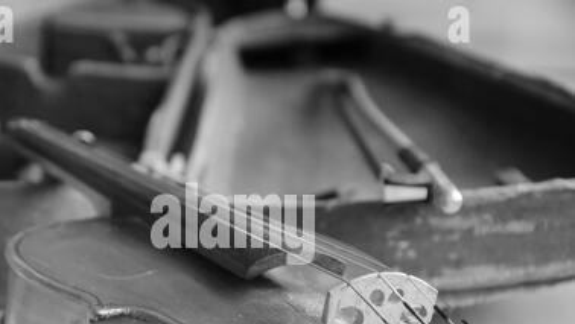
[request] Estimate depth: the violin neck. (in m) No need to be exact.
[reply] 0.62m.
